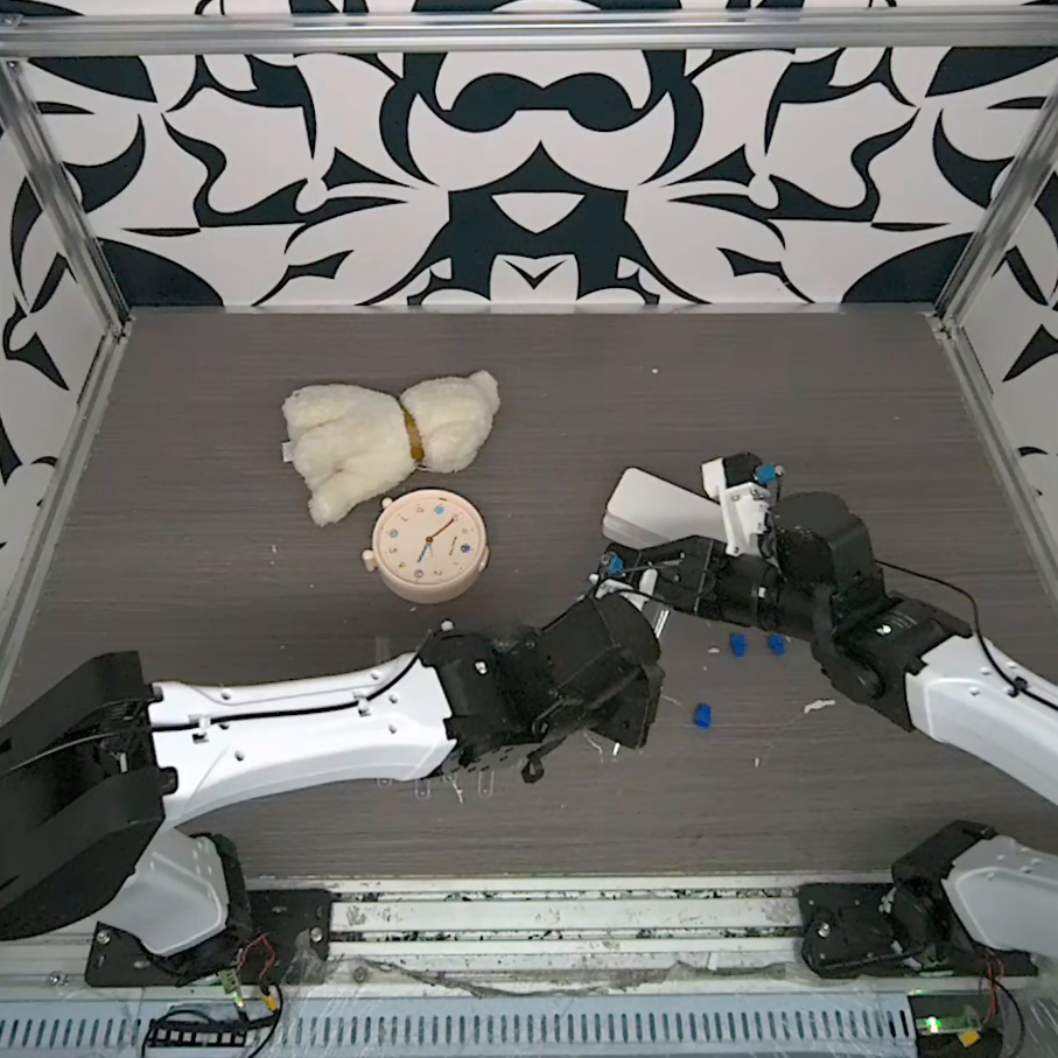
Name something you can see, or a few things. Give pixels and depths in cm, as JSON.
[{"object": "pink round alarm clock", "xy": [429, 544], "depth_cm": 96.9}, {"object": "cream plush dog toy", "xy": [347, 443], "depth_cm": 96.4}, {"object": "aluminium base rail", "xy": [691, 945], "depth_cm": 75.6}]
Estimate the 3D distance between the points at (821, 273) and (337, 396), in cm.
70.1
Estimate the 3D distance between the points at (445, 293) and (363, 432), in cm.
33.9
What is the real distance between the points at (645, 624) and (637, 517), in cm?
35.2
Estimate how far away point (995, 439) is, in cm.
115.8
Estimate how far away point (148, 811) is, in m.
0.41
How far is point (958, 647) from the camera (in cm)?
59.4
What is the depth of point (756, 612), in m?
0.71
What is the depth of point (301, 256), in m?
1.20
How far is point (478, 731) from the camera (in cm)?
54.3
